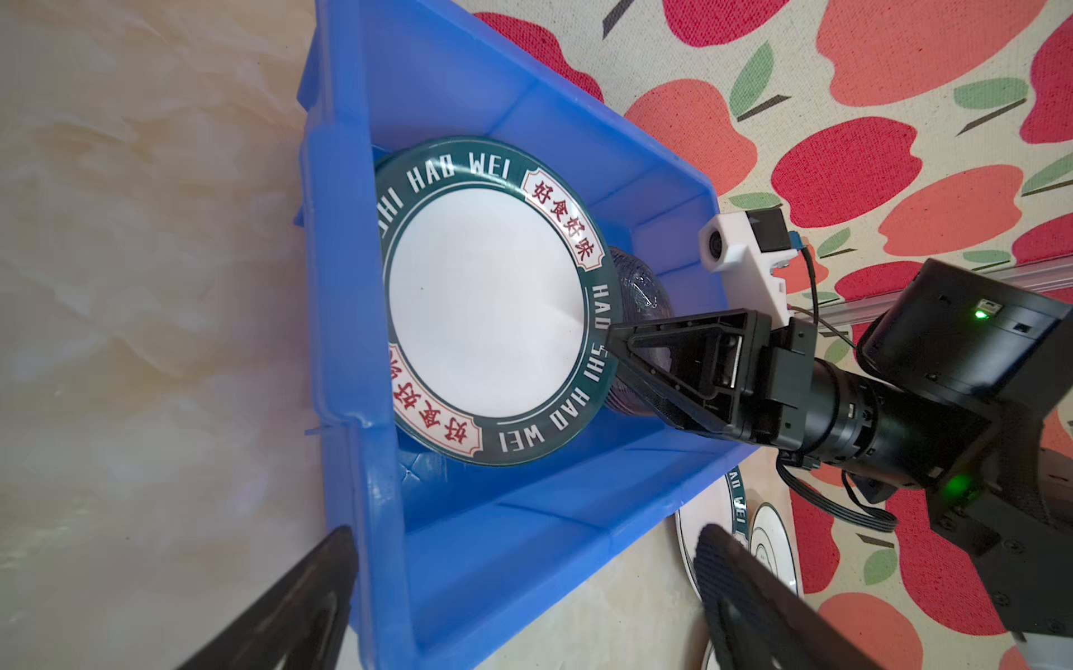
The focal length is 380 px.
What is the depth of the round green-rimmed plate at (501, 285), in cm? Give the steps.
Physical span ≈ 18.2 cm
Edges: (489, 140), (515, 464)
Apparent span = sqrt((515 - 489)^2 + (464 - 140)^2) = 325 px
Distance from the camera = focal length * physical span / apparent span = 380 * 18.2 / 325 = 21.3 cm
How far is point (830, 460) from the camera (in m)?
0.223
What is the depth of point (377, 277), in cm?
12.1
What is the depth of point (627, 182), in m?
0.331
